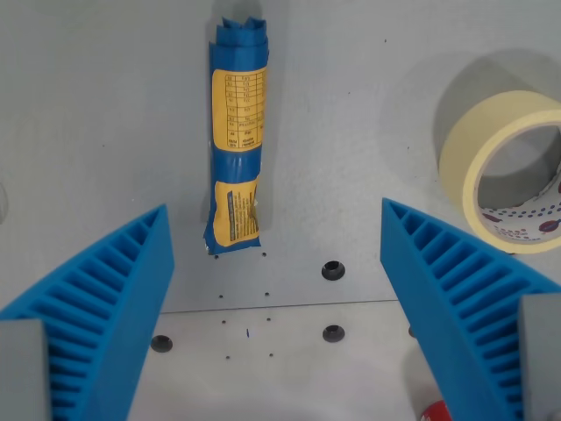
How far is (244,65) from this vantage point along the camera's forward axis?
30.5cm

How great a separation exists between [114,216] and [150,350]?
0.406 feet

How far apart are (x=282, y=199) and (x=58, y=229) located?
164 millimetres

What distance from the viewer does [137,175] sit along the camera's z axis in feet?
1.213

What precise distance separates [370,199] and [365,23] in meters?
0.121

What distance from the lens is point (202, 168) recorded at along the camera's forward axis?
1.211 feet

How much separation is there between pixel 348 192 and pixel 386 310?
111mm

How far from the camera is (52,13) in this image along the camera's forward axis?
321 mm

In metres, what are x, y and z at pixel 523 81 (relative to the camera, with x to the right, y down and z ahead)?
(0.157, -0.088, 0.348)

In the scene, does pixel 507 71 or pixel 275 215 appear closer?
pixel 507 71

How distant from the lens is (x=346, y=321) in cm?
43.3

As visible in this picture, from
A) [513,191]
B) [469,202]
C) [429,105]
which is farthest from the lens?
[513,191]

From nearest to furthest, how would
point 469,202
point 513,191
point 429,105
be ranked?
point 469,202 → point 429,105 → point 513,191

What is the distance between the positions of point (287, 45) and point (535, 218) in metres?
0.207

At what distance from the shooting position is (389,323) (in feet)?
1.429

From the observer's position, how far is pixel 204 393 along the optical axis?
1.517 ft

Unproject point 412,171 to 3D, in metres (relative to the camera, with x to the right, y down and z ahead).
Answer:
(0.091, -0.031, 0.375)

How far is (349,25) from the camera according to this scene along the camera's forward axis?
32.9 cm

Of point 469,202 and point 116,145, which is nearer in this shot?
point 469,202

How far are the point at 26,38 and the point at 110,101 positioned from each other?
0.059 metres

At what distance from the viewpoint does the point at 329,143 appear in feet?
1.192

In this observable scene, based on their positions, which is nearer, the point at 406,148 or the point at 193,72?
the point at 193,72

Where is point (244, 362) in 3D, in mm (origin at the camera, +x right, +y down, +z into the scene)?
(-32, 124, 448)
